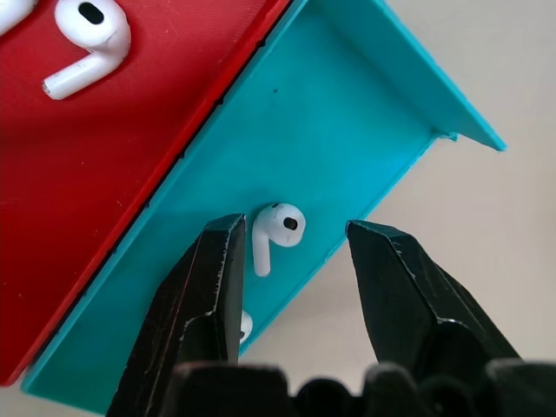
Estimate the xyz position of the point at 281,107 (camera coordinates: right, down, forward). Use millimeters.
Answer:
(3, -33, 112)

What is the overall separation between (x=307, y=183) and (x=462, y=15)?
0.074 meters

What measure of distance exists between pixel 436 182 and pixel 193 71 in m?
0.098

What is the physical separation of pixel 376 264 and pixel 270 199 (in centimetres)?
5.0

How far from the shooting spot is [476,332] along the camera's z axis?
0.062 m

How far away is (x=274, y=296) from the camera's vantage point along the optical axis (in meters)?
0.138

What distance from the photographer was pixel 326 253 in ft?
0.445

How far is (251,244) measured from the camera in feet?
0.419

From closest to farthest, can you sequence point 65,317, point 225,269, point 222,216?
point 225,269, point 65,317, point 222,216

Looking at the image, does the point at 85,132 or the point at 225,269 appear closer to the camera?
the point at 225,269

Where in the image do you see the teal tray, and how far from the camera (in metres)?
(347, 130), 0.120 metres

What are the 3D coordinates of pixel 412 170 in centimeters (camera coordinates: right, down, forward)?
(5.3, -1.4, 13.1)

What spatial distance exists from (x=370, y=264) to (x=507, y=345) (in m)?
0.035

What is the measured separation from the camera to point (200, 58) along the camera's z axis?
10.0cm

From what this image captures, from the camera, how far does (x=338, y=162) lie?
0.124m

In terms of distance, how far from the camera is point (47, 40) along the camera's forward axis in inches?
3.63

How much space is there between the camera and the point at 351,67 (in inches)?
4.36

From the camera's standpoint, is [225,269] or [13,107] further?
[13,107]

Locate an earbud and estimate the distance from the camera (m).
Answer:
[275,228], 0.118 m
